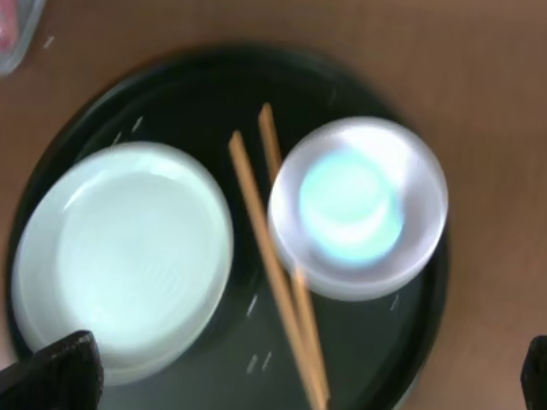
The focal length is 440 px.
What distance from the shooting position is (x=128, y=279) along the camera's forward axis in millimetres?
376

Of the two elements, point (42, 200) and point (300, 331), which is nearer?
point (300, 331)

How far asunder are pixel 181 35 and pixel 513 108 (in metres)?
0.32

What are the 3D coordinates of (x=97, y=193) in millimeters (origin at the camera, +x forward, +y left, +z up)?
(402, 156, 10)

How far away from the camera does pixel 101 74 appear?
447 millimetres

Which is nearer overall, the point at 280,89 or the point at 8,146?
the point at 280,89

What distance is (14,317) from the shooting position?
0.38 m

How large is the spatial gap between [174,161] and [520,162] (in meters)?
0.28

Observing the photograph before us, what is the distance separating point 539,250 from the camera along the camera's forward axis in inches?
12.18

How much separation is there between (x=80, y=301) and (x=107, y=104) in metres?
0.18

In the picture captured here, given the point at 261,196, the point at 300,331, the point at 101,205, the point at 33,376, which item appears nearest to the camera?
the point at 33,376

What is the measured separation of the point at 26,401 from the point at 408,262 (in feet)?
0.81

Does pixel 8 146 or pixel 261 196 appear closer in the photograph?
pixel 261 196

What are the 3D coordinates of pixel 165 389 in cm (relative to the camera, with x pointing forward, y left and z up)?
(34.7, 8.2, -14.2)

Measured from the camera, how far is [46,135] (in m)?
0.44

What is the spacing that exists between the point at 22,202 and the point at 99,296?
112mm

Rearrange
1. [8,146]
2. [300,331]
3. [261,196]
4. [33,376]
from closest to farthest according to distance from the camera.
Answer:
1. [33,376]
2. [300,331]
3. [261,196]
4. [8,146]

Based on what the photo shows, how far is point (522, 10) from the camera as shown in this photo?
0.36m

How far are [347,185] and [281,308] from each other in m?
0.13

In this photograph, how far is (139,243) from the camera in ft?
1.26

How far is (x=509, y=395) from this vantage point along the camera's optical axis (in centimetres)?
29.1

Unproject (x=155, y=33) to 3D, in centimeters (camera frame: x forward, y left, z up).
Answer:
(44.6, 11.7, 17.4)

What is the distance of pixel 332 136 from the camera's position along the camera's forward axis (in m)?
0.31
